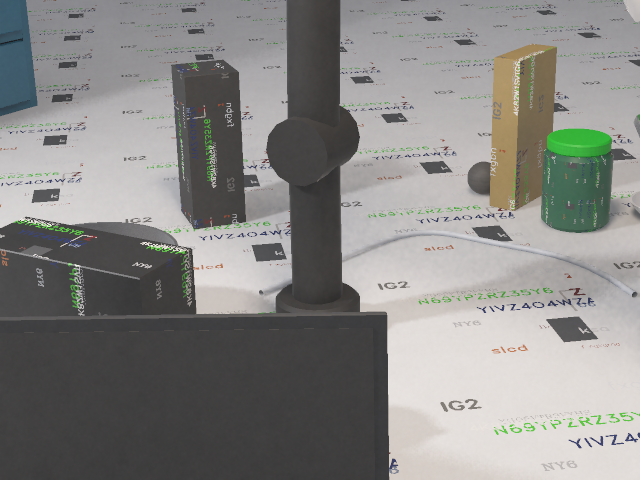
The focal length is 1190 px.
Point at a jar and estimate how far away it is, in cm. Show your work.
Position in the image: (577, 180)
Edges: (573, 232), (580, 129)
Span in pixels = sqrt((580 - 573)^2 + (232 - 129)^2) = 103 px
Real span ≈ 12.4 cm
Depth = focal length * real span / span in pixels = 1190 * 12.4 / 103 = 143.3 cm
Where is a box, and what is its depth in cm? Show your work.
Position in the image: (521, 123)
Edges: (517, 208), (525, 46)
Span in pixels = sqrt((525 - 517)^2 + (208 - 46)^2) = 162 px
Real span ≈ 20.3 cm
Depth = focal length * real span / span in pixels = 1190 * 20.3 / 162 = 149.1 cm
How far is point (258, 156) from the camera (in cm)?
173.2
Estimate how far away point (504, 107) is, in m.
1.45
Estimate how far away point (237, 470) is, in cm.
75.4
